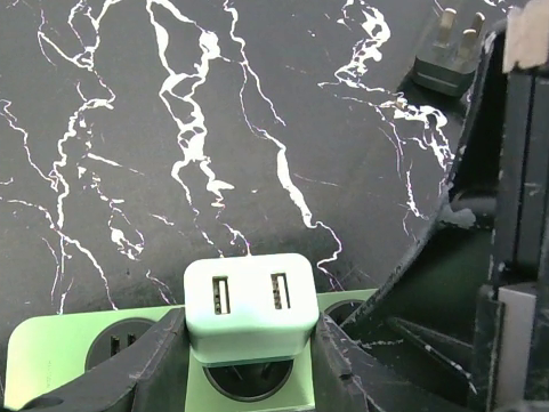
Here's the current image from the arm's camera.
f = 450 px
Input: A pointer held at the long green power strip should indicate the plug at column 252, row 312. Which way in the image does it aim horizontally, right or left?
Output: right
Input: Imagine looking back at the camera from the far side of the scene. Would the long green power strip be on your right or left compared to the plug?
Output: right
